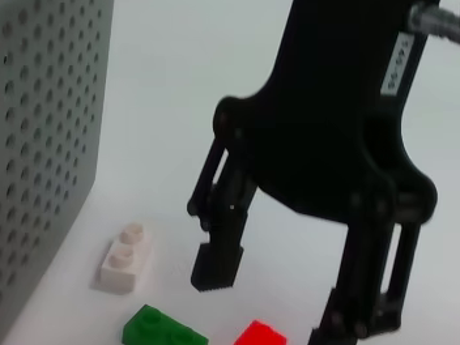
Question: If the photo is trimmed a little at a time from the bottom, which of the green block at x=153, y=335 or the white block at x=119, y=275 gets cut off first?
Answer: The green block

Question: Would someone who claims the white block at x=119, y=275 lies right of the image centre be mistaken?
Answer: Yes

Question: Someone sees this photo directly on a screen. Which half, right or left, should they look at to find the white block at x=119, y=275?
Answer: Left

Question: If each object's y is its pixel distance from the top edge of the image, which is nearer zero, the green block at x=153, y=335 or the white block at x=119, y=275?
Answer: The white block

